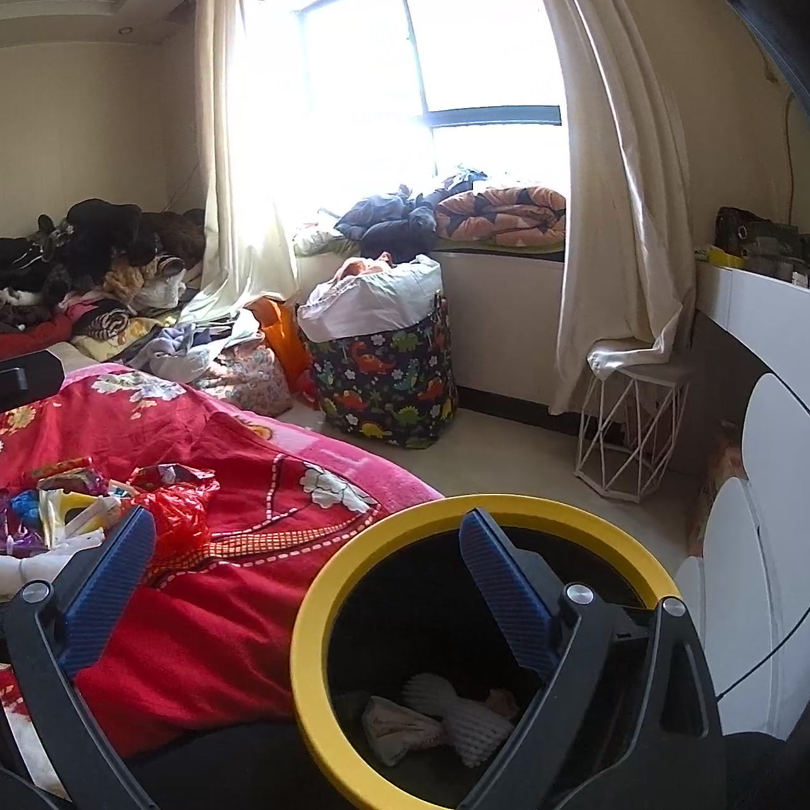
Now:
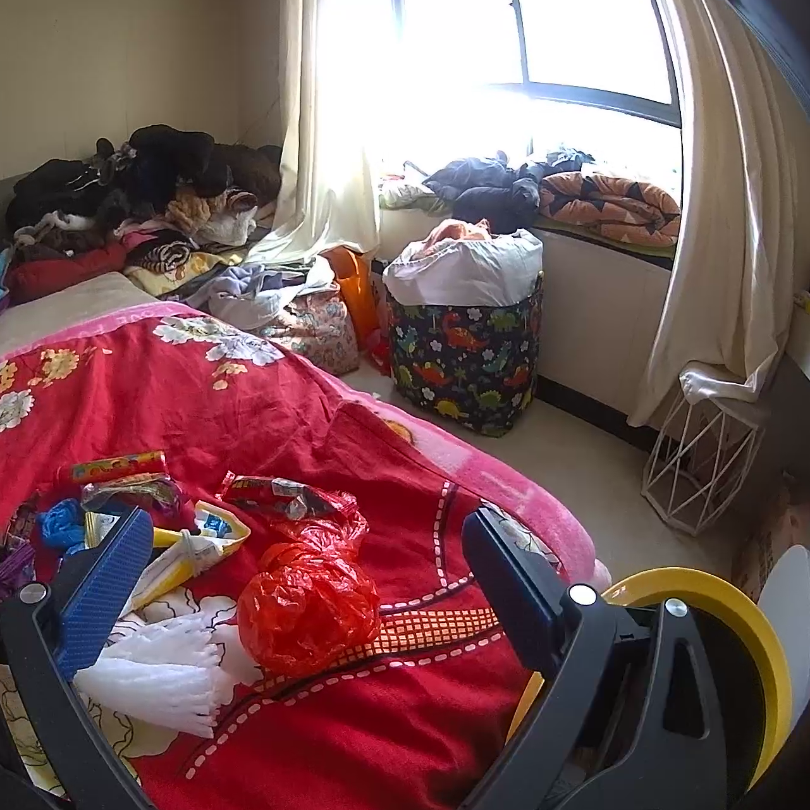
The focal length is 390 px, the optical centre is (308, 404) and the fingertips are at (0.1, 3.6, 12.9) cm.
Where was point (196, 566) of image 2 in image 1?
[108, 518]
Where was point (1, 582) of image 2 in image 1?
out of view
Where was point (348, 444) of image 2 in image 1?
[212, 438]
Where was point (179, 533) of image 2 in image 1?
[96, 497]
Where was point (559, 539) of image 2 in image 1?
[387, 490]
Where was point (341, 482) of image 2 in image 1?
[205, 462]
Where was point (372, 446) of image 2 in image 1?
[228, 438]
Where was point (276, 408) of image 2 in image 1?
[170, 425]
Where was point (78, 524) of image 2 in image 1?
[34, 499]
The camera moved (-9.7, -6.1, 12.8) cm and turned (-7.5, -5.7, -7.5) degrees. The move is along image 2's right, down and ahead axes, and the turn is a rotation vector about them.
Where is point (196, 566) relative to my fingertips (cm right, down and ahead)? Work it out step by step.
In image 1: (108, 518)
Lens distortion: significant, but it mostly cancels in the depth
Corrected for the turn = (108, 518) rotated by (7.5, 5.7, 7.5) degrees = (150, 438)
Parallax in y = 438 - 566 = -128 px
Pixels from centre = 438 - 404 = 34 px
Depth = (focal length * move down - pixels from centre * move ahead) / parallax = (390 * (-6.1) - 34 * 12.8) / (-128) = (-2379 - 435.2) / (-128) = -2814.2 / (-128) = 22.0 cm
Right of the camera ≈ -7.0 cm
Down from the camera ≈ 10.0 cm
Offset = (right, down, depth) - fingertips = (-7.0, 10.0, 22.0) - (0.1, 3.6, 12.9) = (-7.1, 6.4, 9.1) cm
Would the fingertips close on that exact spot? no
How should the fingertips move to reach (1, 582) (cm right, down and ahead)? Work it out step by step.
In image 1: out of view, so can't triangulate
Depth ≈ 14.9 cm
Right of the camera ≈ -17.2 cm
Down from the camera ≈ 10.0 cm
Offset = (right, down, depth) - fingertips = (-17.2, 10.0, 14.9) - (0.1, 3.6, 12.9) = (-17.3, 6.4, 2.0) cm
Would the fingertips close on that exact spot? no
